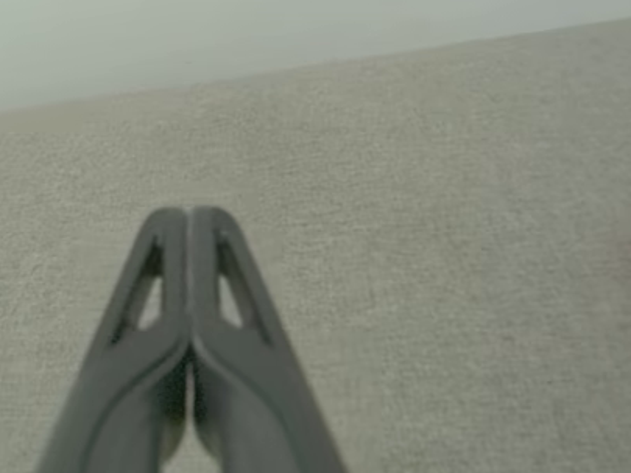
Estimate the true distance between point (446, 217) and point (379, 367). (Unit: millimeters) No need to be exact. Just the number.
90
Estimate the true distance between point (83, 2) and point (215, 193). (Unit: millimeters) No need to be exact. Just the number.
361
Estimate the true distance between point (569, 105) and point (340, 187). (Unit: millimeters) No need to be exact. Just the number.
133
how far away is point (83, 2) from the camera in this shot
(Unit: millimeters) No need to be exact. Just the number.
643
Tell which is farther away: point (215, 193) or point (606, 369).
point (215, 193)
Estimate the distance between the camera and point (569, 105). (Unit: millimeters) No need to be exact. Just the number.
415
Point (446, 217) — depth in millimeters? No need to be exact. Just the number.
348
